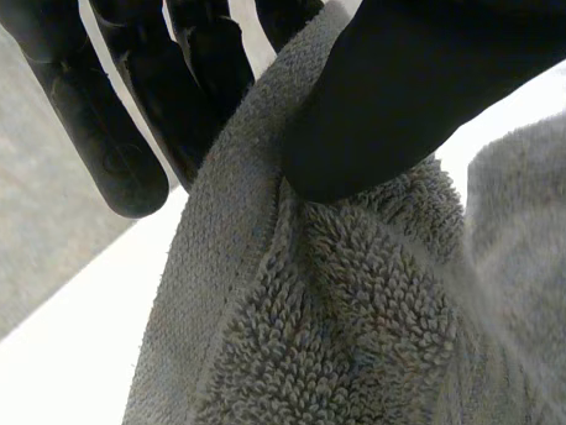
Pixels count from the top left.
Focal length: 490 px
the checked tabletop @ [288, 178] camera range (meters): no checked tabletop in this image
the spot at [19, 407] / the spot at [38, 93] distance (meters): 0.353
